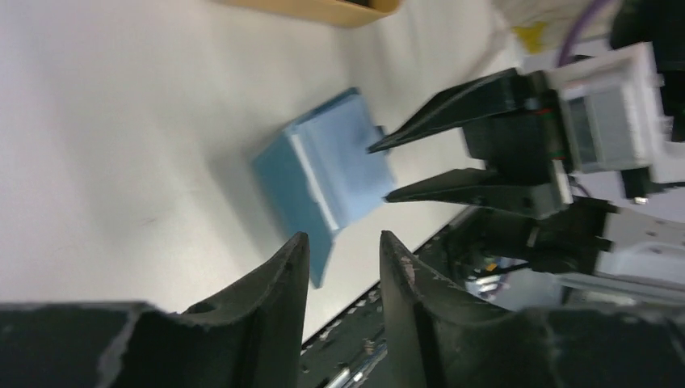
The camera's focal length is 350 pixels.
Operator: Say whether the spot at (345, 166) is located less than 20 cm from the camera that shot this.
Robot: No.
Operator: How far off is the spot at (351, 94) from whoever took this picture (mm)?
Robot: Approx. 312 mm.
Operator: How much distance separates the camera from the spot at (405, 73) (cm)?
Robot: Approx. 36.9 cm.
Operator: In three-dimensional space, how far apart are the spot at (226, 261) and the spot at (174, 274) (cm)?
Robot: Approx. 3.4 cm.
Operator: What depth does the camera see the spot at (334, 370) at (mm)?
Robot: Approx. 313 mm.
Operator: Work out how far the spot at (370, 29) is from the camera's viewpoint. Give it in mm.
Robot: Approx. 330 mm.
